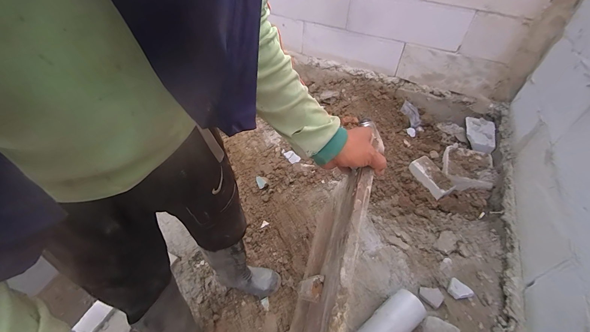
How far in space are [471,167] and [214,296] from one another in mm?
1252

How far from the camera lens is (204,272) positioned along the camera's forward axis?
112.9cm

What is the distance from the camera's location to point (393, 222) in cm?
103.5

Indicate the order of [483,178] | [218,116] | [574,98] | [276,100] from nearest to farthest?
[218,116] < [276,100] < [574,98] < [483,178]

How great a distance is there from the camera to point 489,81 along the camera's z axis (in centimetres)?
140.3

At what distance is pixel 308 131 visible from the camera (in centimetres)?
39.8

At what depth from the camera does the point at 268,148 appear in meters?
1.363

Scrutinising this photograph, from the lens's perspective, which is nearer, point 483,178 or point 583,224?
point 583,224

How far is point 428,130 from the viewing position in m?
1.569

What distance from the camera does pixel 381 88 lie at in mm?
1615

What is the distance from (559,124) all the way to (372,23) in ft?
3.105

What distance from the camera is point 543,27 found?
1161mm

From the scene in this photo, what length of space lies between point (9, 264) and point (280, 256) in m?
0.991

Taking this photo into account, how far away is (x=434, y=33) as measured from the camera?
138.3 centimetres

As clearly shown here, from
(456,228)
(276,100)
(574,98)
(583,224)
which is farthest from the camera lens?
(456,228)

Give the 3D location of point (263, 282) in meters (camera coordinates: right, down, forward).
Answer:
(-0.117, 0.438, 1.037)

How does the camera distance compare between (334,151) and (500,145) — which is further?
(500,145)

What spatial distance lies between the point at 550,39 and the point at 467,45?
0.305 metres

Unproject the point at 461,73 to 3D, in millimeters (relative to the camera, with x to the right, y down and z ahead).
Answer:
(863, -477, 1433)

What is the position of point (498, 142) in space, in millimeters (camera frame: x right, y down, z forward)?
(992, -116, 1346)

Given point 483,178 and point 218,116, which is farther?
point 483,178

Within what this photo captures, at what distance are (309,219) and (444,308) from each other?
1.690 feet

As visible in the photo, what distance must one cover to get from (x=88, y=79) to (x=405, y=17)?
5.032 ft
